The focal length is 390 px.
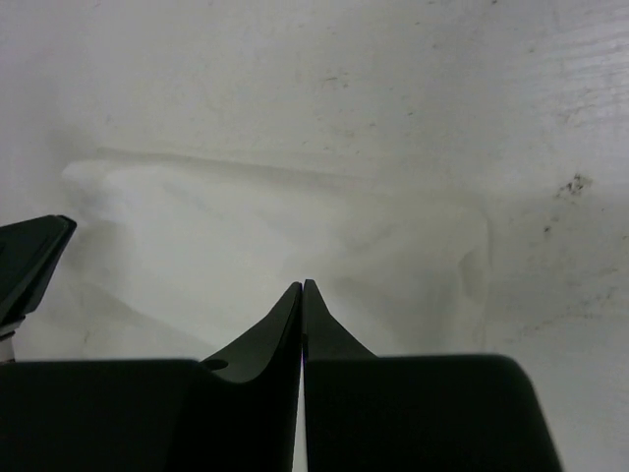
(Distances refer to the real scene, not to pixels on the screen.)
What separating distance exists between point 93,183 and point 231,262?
18.6 cm

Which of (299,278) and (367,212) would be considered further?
(299,278)

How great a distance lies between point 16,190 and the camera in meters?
0.473

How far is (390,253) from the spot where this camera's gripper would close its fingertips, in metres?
0.056

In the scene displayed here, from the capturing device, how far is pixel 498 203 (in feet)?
0.506

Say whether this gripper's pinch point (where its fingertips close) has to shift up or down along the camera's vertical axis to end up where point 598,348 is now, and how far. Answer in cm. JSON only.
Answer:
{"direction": "down", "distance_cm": 2.1}

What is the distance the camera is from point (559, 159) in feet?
0.458

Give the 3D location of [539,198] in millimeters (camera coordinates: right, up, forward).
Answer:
(85, 16, 146)

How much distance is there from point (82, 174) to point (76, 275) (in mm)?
116

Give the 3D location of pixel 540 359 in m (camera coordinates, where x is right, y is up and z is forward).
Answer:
(0.090, -0.048, 0.154)

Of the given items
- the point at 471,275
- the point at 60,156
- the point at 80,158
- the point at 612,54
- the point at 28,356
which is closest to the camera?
the point at 612,54

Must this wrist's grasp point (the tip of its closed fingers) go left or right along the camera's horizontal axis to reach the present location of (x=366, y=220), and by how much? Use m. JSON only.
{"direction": "right", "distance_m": 0.030}

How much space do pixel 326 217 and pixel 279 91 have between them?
0.073 meters

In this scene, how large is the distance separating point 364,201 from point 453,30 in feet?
0.265

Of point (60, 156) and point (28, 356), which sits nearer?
point (60, 156)

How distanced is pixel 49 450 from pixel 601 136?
16.5 centimetres

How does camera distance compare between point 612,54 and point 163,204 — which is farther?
point 163,204

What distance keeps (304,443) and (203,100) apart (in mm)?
234

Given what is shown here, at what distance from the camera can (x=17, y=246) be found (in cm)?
25.2

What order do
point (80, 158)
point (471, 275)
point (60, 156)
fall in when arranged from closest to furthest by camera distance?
point (471, 275), point (80, 158), point (60, 156)

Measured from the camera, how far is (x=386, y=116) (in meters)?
0.176

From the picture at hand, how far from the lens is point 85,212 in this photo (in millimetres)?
369

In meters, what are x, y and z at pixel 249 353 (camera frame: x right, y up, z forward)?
(-0.014, -0.024, 0.082)

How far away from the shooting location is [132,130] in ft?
0.981

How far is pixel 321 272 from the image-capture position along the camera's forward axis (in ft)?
0.697

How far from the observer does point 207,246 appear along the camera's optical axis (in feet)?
0.875

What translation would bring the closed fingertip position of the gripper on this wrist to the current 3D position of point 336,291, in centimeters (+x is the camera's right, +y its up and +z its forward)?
(1.6, -0.9, 5.9)
